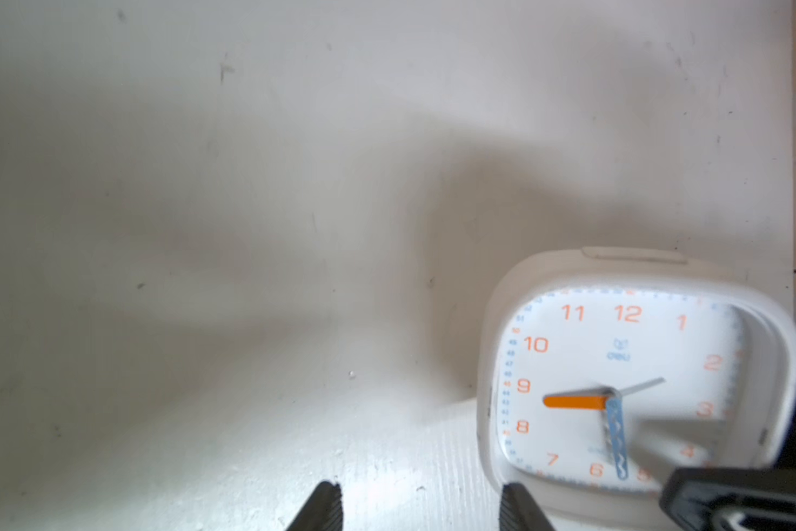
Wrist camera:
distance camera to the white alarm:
14 cm
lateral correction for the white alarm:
right
